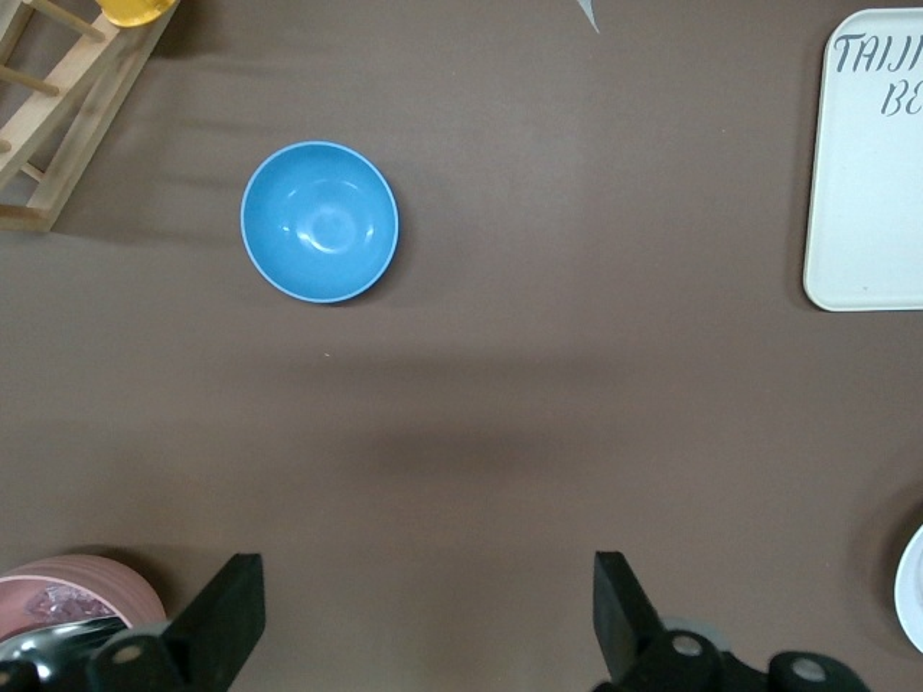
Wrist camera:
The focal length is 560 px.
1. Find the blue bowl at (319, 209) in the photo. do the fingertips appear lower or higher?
In the photo, the fingertips appear lower than the blue bowl at (319, 209).
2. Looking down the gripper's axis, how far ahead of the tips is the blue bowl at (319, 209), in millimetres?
Approximately 364 mm.
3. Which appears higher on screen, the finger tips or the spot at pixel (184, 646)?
The finger tips are higher in the photo.
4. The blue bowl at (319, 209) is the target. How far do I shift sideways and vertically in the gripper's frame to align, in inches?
You'd move 5 in left and 6 in up.
